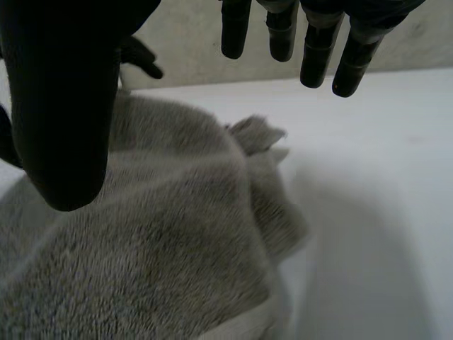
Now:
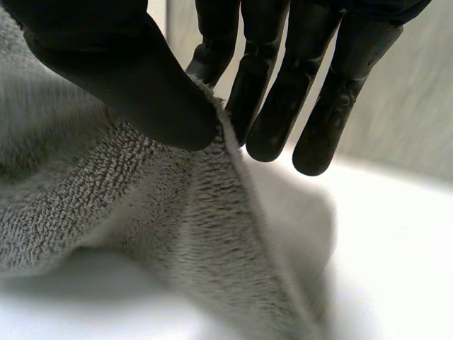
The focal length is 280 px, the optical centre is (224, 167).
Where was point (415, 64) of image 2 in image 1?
out of view
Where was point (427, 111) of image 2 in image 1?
out of view
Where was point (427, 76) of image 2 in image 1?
out of view
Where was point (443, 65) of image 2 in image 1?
out of view
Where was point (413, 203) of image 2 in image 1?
[386, 82]
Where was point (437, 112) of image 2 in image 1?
out of view
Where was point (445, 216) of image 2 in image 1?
[416, 83]
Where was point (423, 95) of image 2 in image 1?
out of view
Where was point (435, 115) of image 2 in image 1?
out of view
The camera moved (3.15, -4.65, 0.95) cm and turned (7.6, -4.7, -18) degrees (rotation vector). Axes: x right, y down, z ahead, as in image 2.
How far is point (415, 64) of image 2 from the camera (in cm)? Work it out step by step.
In image 1: out of view, so can't triangulate
Estimated depth ≈ 49.3 cm
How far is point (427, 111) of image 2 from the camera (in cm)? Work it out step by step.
In image 1: out of view, so can't triangulate
Estimated depth ≈ 49.7 cm
